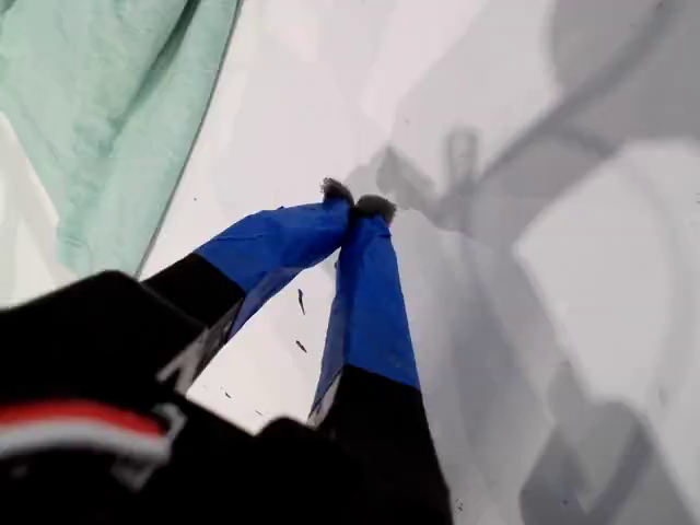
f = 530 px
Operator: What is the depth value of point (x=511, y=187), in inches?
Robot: ~5.3 in
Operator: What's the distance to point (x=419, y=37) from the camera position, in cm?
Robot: ~14.2 cm
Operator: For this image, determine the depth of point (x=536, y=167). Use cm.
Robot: ~12.9 cm
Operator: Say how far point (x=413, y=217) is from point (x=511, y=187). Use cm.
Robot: ~3.0 cm
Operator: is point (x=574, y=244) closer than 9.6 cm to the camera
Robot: no
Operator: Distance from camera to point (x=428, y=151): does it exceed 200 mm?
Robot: no
